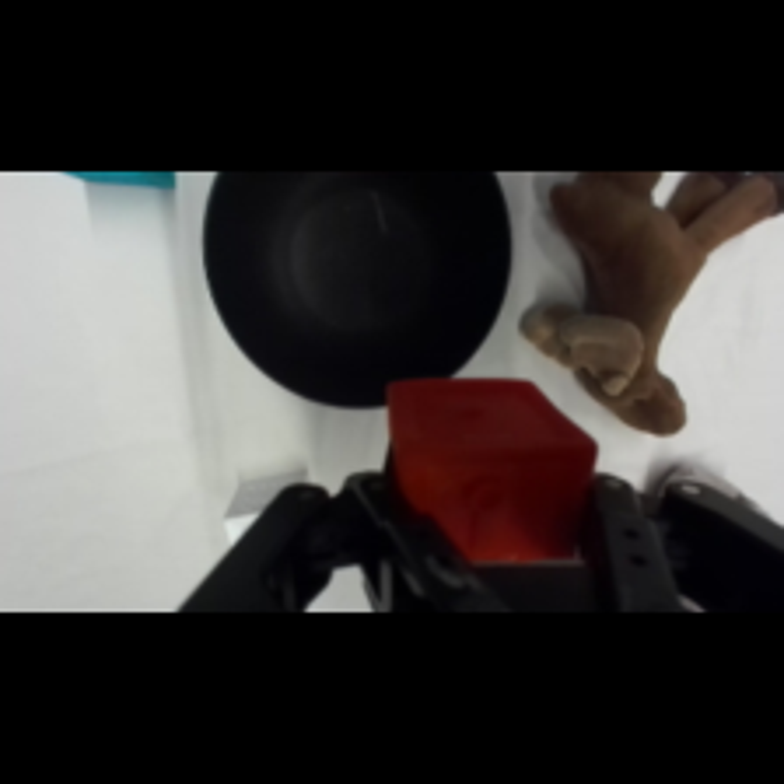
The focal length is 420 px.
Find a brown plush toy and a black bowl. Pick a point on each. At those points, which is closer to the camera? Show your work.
Brown plush toy: pixel (642, 260), depth ≈ 26.6 cm
Black bowl: pixel (337, 288), depth ≈ 30.6 cm
Compare the depths: 26.6 < 30.6
Answer: brown plush toy
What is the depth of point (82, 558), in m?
0.35
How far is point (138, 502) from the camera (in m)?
0.34
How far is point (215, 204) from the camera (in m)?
0.23
